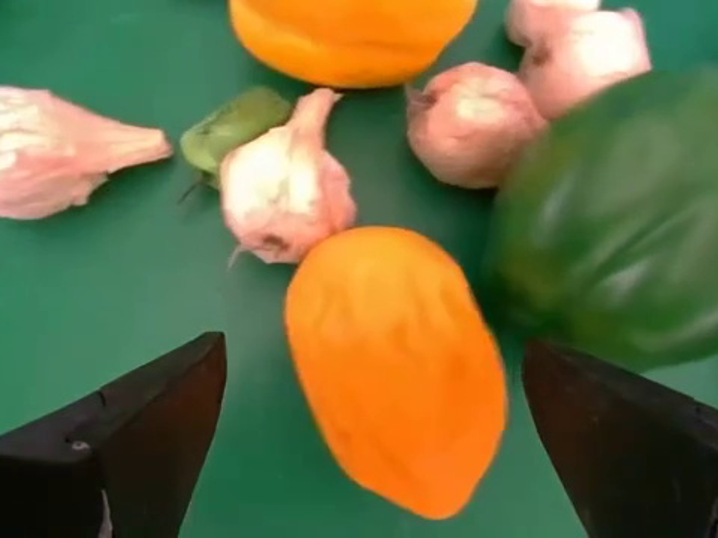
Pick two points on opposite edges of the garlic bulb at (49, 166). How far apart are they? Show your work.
Actual span ≈ 3.9 cm
Edges: (32, 218), (71, 105)
Span in pixels = √((71 - 32)² + (218 - 105)²) = 120 px
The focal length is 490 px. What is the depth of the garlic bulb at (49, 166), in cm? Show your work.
Distance from the camera = focal length · actual span / span in pixels = 490 · 3.9 / 120 = 15.9 cm
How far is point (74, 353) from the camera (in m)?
0.156
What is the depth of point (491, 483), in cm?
15.7
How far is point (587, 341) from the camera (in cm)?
12.2
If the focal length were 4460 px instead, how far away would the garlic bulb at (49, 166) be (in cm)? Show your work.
Distance from the camera = focal length · actual span / span in pixels = 4460 · 3.9 / 120 = 144.9 cm
